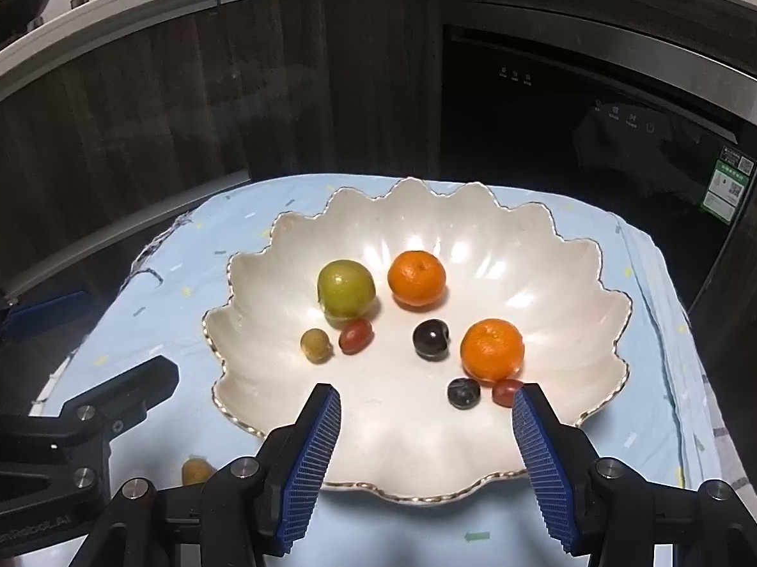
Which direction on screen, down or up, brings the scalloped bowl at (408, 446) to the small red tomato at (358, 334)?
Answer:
Up.
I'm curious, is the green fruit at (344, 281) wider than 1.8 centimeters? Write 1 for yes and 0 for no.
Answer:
1
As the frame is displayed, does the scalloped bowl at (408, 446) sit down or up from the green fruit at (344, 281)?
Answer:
Down.
